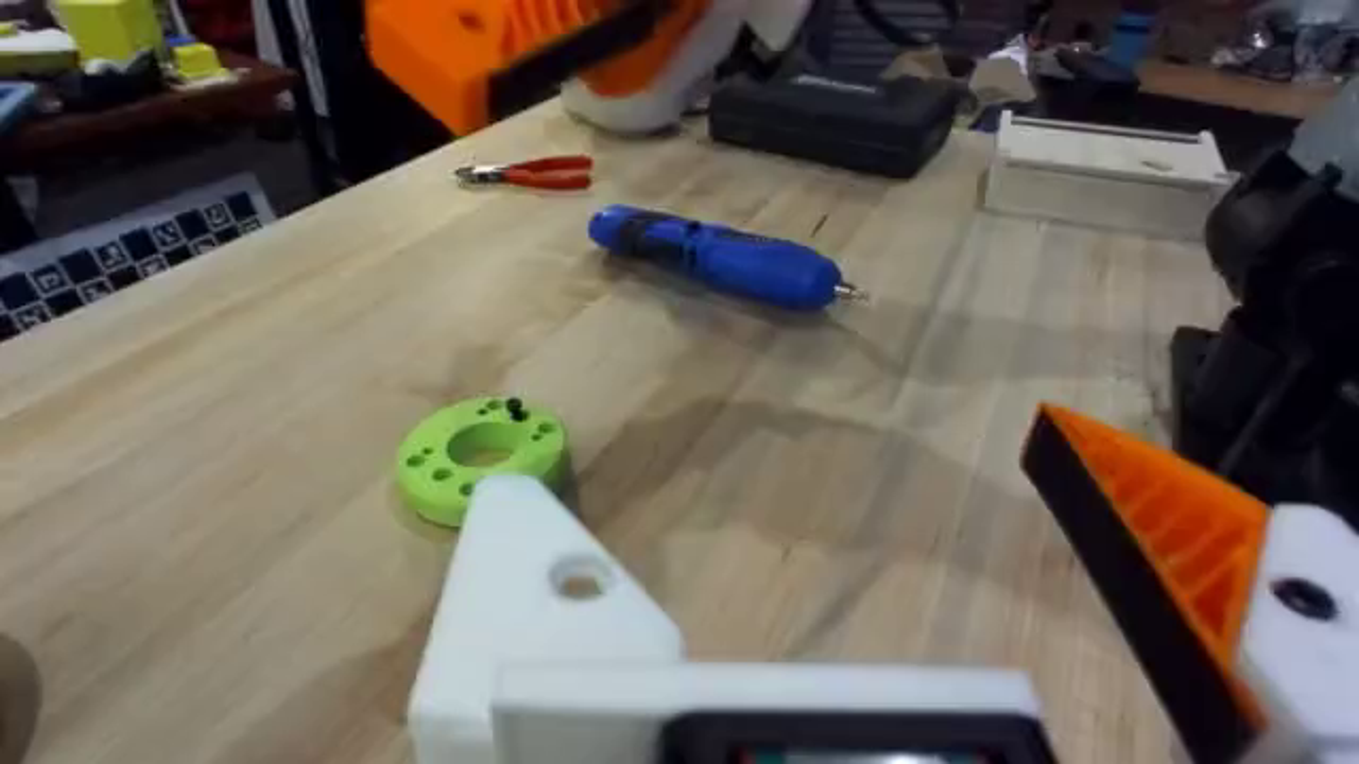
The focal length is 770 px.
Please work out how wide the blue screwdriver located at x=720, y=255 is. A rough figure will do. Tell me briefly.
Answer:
47 mm, roughly.
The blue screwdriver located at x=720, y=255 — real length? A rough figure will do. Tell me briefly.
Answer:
220 mm or so.
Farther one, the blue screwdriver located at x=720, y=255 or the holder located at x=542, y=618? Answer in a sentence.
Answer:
I'd go with the blue screwdriver.
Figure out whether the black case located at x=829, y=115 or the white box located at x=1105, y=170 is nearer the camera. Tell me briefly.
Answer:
Looks like the white box.
